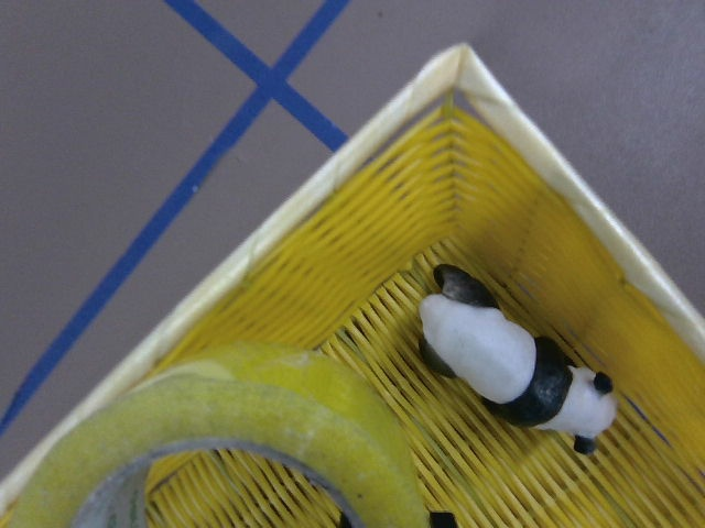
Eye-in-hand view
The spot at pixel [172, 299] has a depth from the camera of 30 centimeters.
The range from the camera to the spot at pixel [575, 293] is 22 centimeters.
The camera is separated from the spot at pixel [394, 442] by 11 centimeters.
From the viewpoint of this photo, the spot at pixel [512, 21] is 28 centimeters away.
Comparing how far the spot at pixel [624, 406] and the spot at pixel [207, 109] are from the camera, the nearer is the spot at pixel [624, 406].
